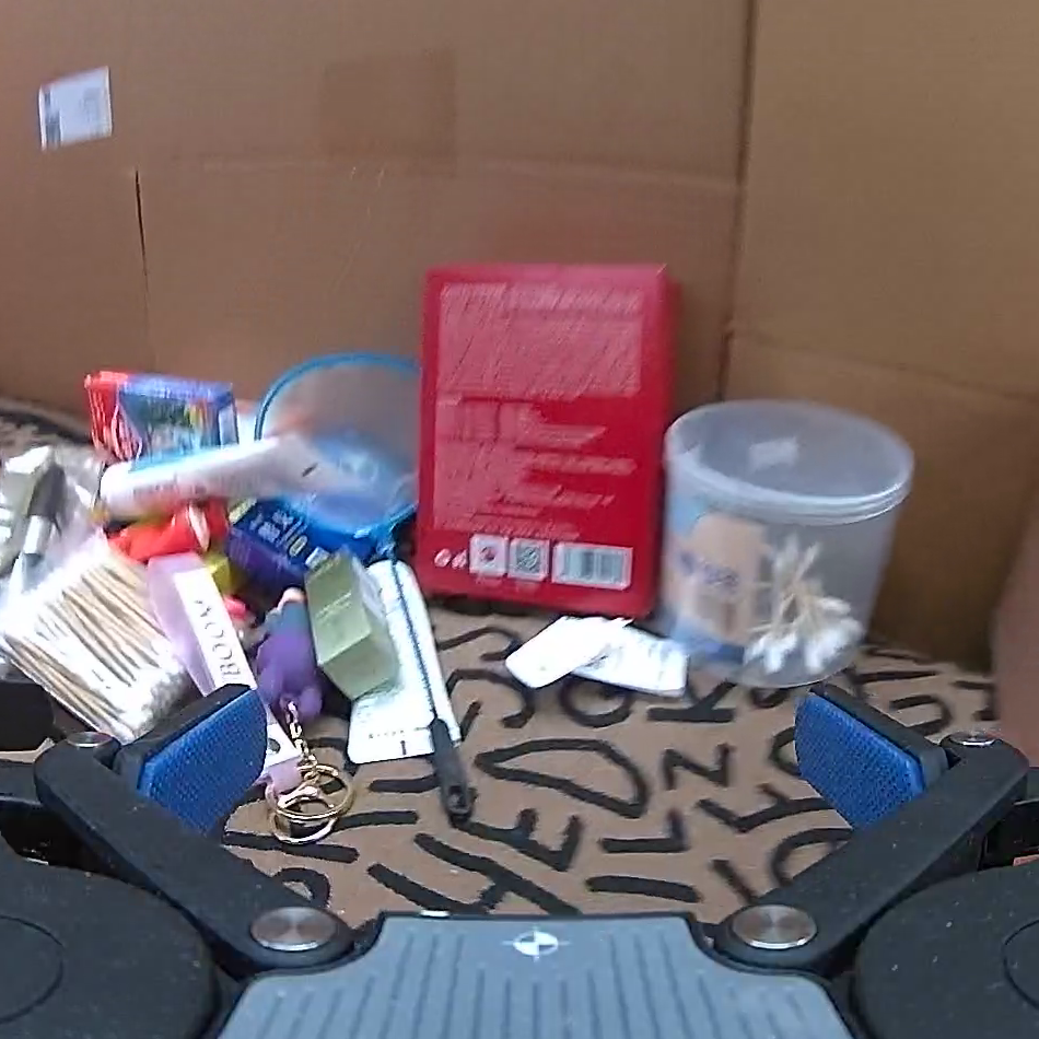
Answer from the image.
Q: How wide should I open the fingers to get around the red box located at column 546, row 365 in m? Reply in plain English.
A: Maybe 0.10 meters.
